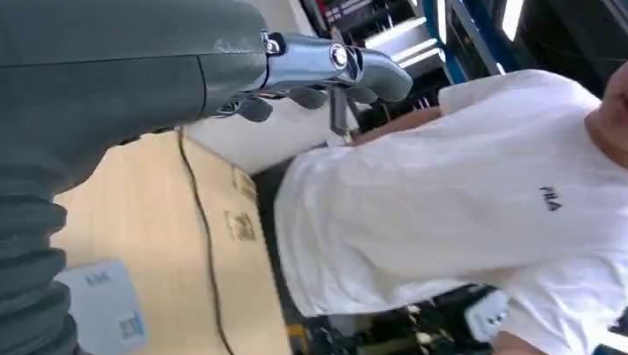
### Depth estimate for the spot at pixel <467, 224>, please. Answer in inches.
24.4 in

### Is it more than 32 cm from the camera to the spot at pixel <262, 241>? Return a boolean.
True

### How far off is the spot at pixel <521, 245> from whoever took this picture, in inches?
22.6 in

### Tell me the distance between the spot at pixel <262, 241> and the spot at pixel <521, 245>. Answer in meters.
0.450 m

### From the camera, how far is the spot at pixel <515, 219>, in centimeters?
58.4 cm

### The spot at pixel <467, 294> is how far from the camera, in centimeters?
212.0 cm

